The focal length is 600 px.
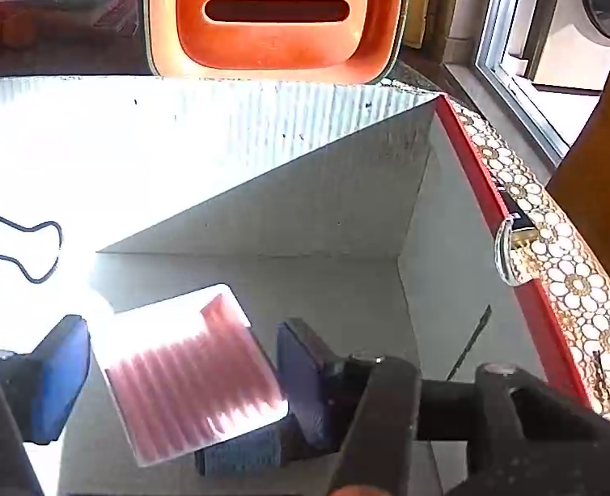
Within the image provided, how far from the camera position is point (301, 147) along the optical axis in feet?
0.94

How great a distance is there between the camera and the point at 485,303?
0.22 m

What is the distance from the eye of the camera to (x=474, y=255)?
235mm

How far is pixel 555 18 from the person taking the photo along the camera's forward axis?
1.53 meters

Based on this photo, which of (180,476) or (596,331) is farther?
(596,331)

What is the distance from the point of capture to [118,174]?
0.28m

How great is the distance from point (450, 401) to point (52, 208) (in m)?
0.26

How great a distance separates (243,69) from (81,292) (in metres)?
0.21

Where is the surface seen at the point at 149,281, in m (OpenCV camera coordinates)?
(-0.081, 0.018, 0.310)

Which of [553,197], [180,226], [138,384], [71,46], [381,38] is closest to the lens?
[138,384]

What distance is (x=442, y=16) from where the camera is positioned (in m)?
1.56

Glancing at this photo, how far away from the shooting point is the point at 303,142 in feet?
0.93

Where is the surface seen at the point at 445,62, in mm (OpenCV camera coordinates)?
(411, -508, 1622)

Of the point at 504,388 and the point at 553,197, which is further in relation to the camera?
the point at 553,197

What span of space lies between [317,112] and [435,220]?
7.5cm

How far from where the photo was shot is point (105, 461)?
0.769ft

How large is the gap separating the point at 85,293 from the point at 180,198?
0.231 feet
